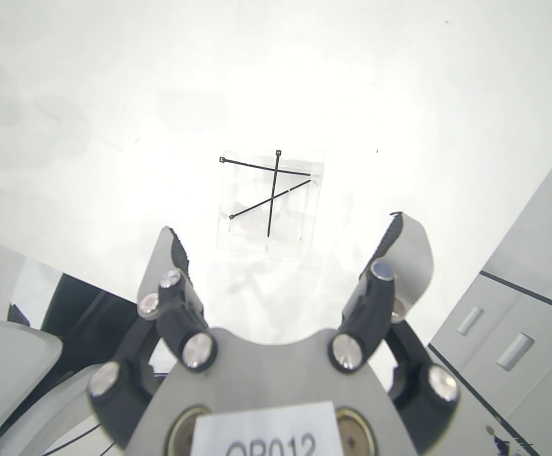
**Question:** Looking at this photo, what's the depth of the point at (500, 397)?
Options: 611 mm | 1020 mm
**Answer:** 611 mm

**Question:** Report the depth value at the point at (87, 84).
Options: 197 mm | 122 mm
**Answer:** 197 mm

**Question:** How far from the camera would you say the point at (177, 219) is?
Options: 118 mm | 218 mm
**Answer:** 218 mm

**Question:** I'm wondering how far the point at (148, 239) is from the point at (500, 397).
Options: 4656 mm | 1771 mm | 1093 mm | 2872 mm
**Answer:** 1093 mm

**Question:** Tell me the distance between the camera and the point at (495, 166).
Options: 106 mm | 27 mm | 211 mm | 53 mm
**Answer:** 211 mm

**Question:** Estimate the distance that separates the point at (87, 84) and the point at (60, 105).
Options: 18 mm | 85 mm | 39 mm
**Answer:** 39 mm

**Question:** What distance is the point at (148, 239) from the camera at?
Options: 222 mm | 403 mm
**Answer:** 222 mm

